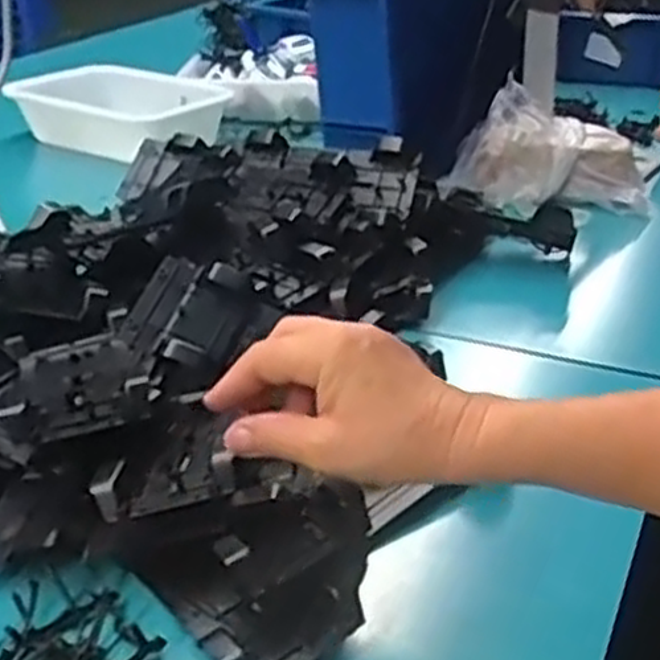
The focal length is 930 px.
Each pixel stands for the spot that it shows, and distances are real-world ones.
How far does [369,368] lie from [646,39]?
3.944 feet

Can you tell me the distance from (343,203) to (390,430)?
35.9 centimetres

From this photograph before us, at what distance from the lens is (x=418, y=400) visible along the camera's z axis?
0.433m

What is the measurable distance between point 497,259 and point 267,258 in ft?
0.910

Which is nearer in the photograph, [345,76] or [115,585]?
[115,585]

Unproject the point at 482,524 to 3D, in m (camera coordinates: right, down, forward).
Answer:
(0.094, 0.120, 0.565)

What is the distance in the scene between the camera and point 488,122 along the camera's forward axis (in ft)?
3.319

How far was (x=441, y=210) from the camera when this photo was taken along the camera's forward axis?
35.13 inches

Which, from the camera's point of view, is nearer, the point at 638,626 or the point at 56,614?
the point at 56,614

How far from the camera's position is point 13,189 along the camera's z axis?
48.02 inches

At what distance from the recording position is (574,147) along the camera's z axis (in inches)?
39.85

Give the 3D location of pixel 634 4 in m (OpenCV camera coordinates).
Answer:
(0.534, -0.572, 1.611)

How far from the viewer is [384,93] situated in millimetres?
1014

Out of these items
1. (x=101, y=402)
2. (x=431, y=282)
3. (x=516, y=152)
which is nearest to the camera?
(x=101, y=402)

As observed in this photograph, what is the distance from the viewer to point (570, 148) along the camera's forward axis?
1.009m

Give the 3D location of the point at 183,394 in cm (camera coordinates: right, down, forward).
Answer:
(-9.6, 4.4, 64.0)

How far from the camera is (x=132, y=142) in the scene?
3.823 ft

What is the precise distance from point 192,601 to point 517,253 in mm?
520

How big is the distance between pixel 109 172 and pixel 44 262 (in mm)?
466

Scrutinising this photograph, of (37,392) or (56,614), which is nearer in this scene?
(56,614)

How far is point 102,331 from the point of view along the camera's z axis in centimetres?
66.5

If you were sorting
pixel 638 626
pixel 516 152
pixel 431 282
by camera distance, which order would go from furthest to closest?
1. pixel 516 152
2. pixel 638 626
3. pixel 431 282

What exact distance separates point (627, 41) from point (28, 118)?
88.1 centimetres
